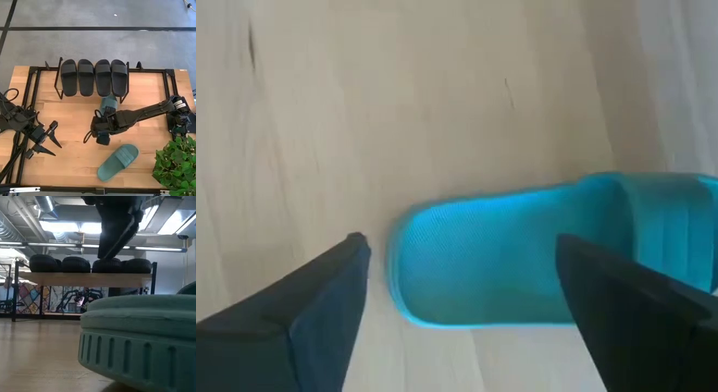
- the green slide at pixel (491, 259) along-axis offset from fingertips: 112mm
- the green slide at pixel (491, 259) lateral side vs the fingertips: right
